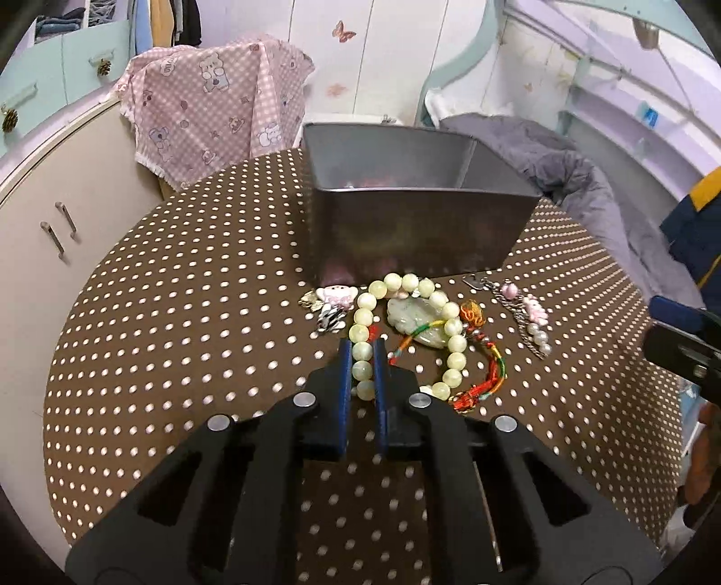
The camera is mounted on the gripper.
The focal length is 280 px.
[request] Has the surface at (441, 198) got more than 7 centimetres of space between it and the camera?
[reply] Yes
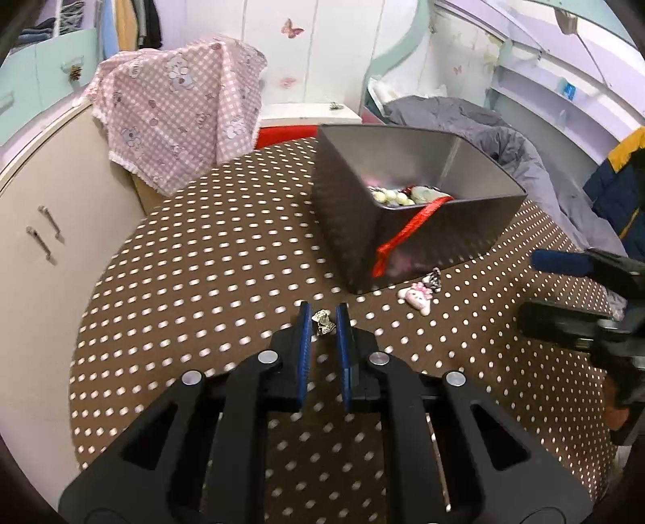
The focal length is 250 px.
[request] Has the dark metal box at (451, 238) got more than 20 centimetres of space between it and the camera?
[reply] No
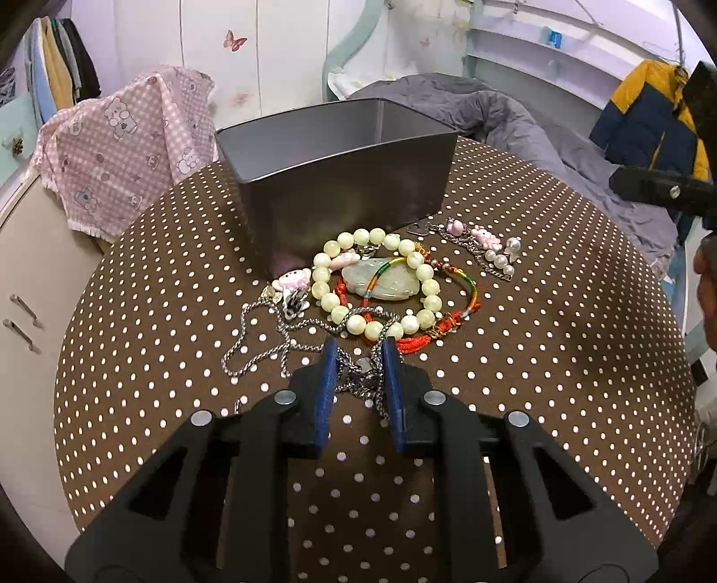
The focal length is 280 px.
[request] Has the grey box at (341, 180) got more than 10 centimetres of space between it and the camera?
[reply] Yes
